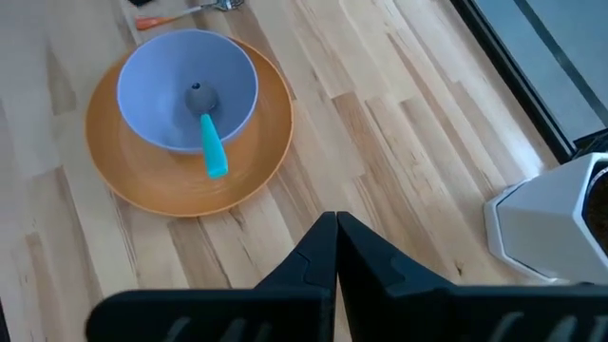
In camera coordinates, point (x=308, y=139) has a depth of 424 mm.
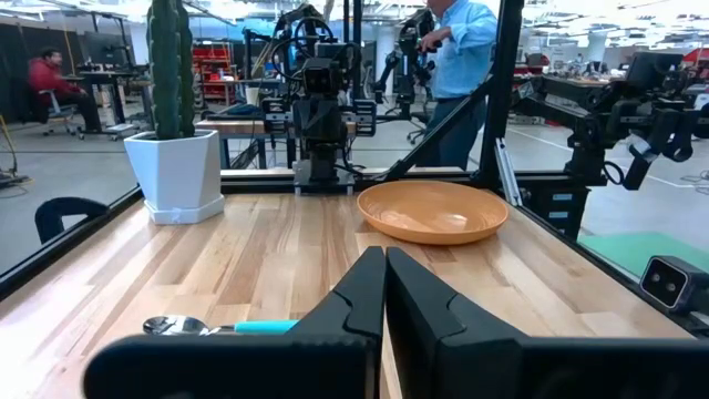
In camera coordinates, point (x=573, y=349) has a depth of 35 mm.
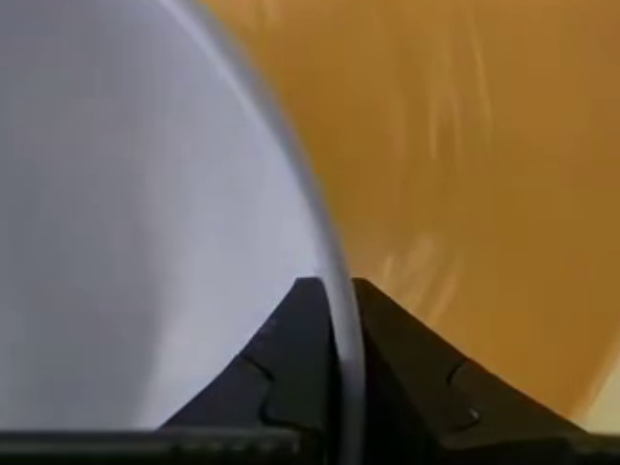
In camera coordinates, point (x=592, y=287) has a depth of 165 mm.
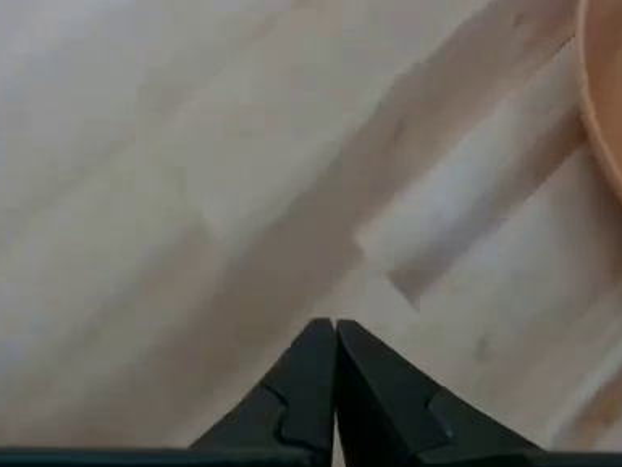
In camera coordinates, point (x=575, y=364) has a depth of 256 mm.
